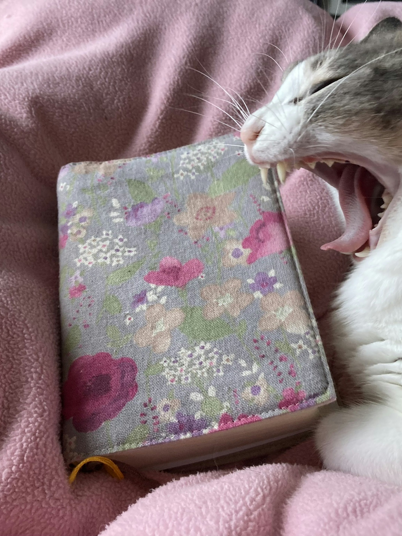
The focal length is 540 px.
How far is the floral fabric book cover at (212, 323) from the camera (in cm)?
25.0
